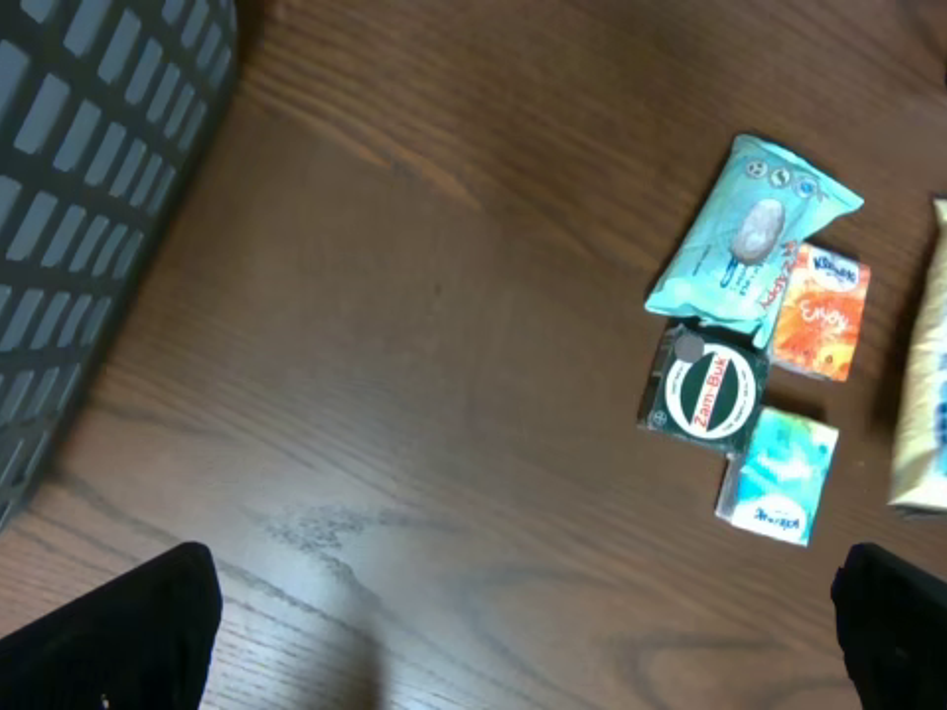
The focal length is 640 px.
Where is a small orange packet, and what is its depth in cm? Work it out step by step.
Pixel: (825, 296)
Opposite edges: (806, 374), (835, 255)
Span in the image = sqrt((835 - 806)^2 + (374 - 255)^2) = 122 px
Actual span: about 7.3 cm
Distance = focal length * actual span / span in the image = 640 * 7.3 / 122 = 38.3 cm
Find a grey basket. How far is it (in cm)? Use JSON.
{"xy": [58, 95], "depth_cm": 20.8}
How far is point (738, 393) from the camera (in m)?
0.381
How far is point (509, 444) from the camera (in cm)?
38.9
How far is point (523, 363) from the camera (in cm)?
39.0
